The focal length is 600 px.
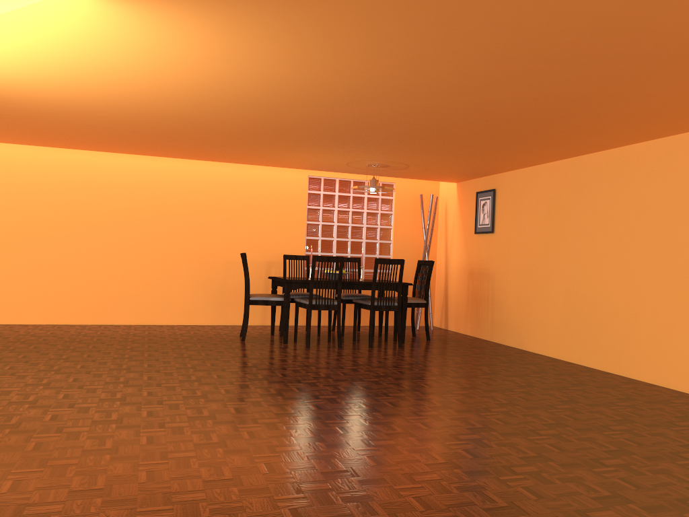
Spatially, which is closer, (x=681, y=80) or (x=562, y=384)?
(x=681, y=80)

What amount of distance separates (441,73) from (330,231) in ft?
13.4

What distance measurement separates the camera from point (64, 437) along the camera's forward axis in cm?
246

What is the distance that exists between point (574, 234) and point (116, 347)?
12.6 ft

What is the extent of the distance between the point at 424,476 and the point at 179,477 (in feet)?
2.86

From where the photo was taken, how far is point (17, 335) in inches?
204

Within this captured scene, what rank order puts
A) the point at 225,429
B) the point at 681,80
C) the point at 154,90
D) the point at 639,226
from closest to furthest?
the point at 225,429
the point at 681,80
the point at 154,90
the point at 639,226

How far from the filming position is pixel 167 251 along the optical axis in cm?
634

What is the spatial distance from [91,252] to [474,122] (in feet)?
13.6

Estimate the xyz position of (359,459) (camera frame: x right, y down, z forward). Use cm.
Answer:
(6, 79, 234)

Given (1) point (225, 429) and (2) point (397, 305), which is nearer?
(1) point (225, 429)

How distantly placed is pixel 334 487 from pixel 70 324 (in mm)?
4863

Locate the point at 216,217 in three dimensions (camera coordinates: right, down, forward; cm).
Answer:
(-140, -45, 650)

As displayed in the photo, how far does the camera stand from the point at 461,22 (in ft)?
7.57

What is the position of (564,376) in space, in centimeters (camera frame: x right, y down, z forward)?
(159, 85, 430)

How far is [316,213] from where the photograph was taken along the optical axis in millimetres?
6868

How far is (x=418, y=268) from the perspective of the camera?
6218 millimetres

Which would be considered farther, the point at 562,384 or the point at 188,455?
the point at 562,384

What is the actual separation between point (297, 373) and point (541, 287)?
8.36ft

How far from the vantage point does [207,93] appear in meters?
3.48

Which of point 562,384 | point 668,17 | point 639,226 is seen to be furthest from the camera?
point 639,226

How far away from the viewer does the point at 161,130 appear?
4.60 meters

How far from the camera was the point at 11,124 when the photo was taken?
460cm
